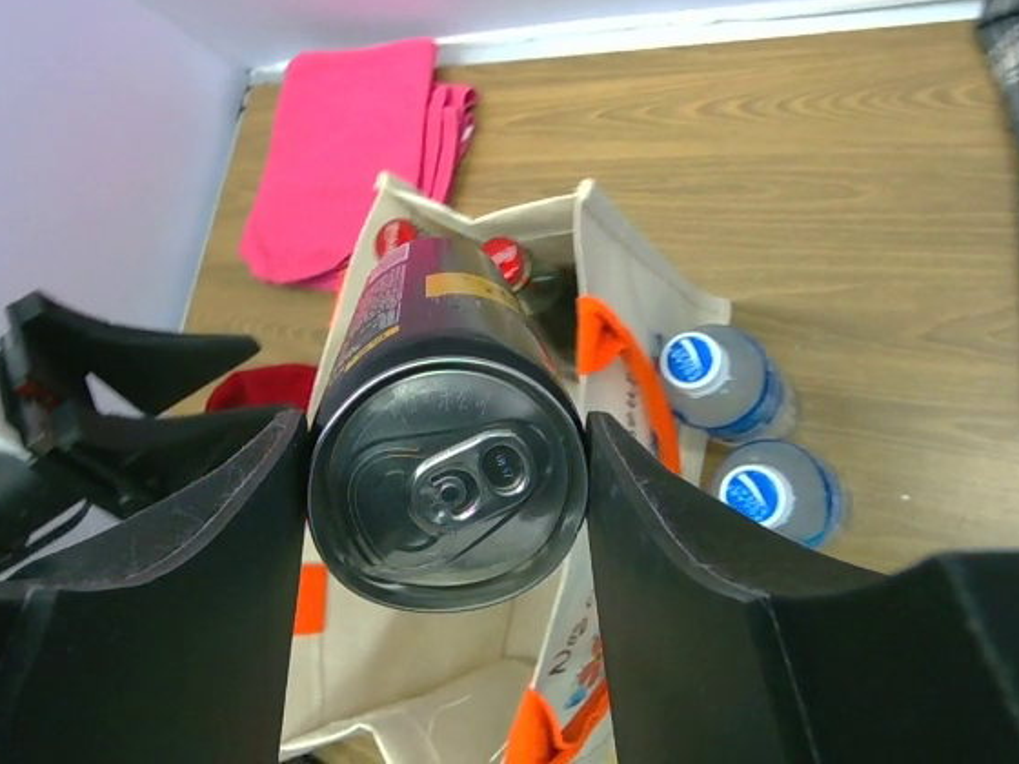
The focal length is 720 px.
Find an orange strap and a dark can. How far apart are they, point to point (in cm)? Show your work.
Orange strap: pixel (603, 335), depth ~ 34.0 cm
Dark can: pixel (448, 482), depth ~ 13.2 cm
Offset in the image plane ~ 6.9 cm
Depth offset = 34.0 - 13.2 = 20.8 cm
Straight-line distance = sqrt(offset in the image plane**2 + depth offset**2) = sqrt(6.9**2 + 20.8**2) = 21.9 cm
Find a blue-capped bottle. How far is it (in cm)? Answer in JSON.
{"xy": [726, 390], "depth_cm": 36.9}
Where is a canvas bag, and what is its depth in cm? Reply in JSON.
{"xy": [395, 686], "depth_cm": 46.2}
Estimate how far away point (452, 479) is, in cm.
13.1
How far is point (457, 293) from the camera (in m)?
0.16
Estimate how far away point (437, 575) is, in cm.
13.7
